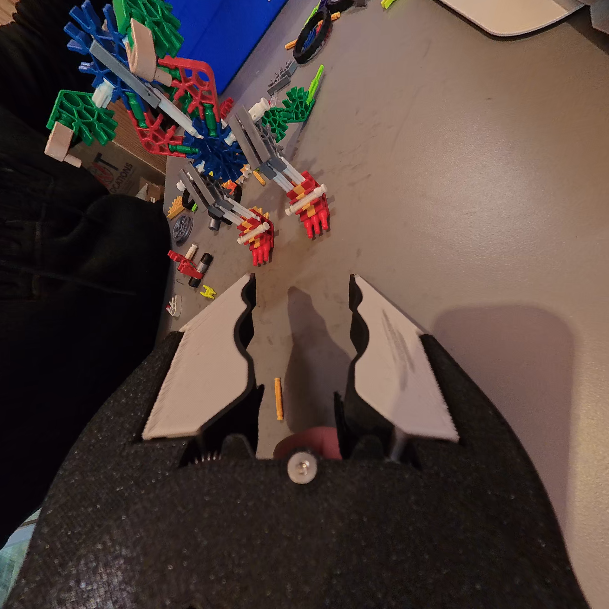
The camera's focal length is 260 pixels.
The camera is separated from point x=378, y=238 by 15.3 cm.
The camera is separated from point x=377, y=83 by 18.5 cm.
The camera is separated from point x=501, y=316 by 10.8 cm.
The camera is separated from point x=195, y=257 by 29.0 cm.
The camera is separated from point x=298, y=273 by 18.6 cm.
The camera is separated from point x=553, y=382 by 9.4 cm.
